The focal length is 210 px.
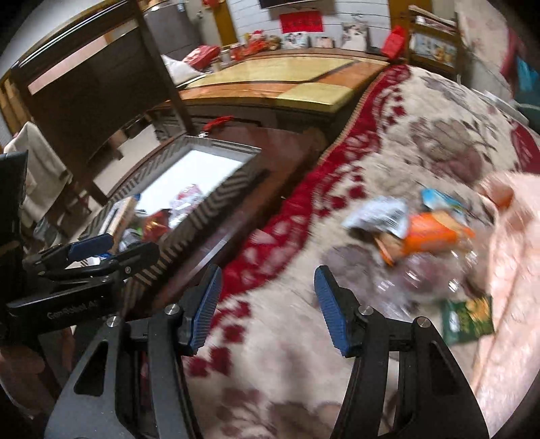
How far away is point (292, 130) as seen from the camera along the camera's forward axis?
57.3 cm

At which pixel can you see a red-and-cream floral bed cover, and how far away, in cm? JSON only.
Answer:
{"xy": [388, 134], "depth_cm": 33.1}

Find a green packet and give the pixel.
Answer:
[467,318]

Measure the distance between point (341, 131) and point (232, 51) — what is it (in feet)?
4.26

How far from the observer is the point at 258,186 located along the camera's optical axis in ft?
0.98

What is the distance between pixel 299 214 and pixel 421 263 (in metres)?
0.17

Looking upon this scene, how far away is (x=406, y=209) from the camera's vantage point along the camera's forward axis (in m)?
0.18

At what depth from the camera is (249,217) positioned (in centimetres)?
26.8

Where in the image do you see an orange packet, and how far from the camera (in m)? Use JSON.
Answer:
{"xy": [431, 236], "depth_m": 0.162}

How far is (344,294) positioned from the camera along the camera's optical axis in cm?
8.6

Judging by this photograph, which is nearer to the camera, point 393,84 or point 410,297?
point 410,297

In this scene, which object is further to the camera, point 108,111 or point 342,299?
point 108,111

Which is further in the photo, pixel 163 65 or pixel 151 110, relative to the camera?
pixel 151 110

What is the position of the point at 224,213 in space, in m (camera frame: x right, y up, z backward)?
(-0.058, 0.011, -0.279)

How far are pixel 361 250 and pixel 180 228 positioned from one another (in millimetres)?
212

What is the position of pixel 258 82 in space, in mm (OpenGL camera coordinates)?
(-34, 505, -638)

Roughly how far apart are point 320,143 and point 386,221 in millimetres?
420

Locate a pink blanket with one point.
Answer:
[516, 253]

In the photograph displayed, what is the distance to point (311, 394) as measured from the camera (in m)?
0.14

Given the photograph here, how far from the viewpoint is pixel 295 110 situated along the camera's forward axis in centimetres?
50.5

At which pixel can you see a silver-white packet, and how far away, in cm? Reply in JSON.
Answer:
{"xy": [378, 213], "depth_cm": 19.5}

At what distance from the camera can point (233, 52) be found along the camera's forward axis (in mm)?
1171
